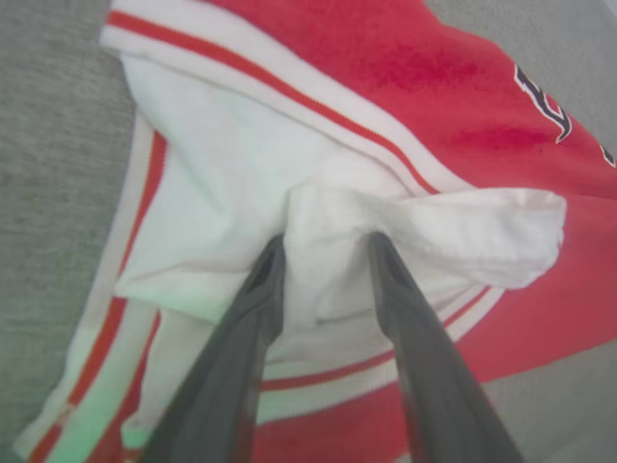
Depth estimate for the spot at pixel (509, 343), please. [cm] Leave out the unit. 15.9
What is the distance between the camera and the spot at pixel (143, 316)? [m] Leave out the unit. 0.087
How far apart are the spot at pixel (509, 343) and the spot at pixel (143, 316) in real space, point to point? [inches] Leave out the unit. 6.7
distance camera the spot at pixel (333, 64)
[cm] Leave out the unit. 10.7
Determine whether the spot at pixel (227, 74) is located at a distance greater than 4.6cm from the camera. yes
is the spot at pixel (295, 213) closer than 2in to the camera no
